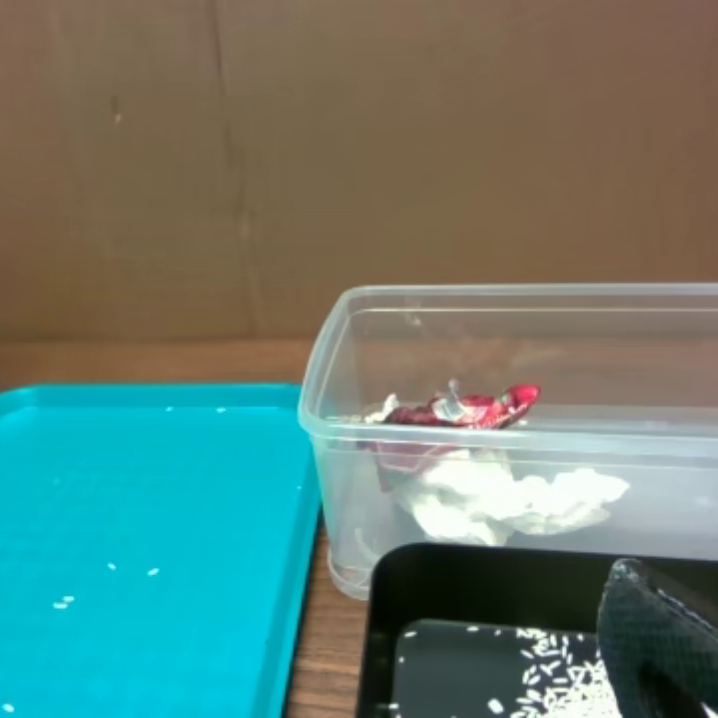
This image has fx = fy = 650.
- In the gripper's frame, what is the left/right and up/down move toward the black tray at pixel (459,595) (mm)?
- Right 82 millimeters / down 162 millimeters
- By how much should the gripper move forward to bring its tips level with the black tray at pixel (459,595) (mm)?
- About 164 millimeters
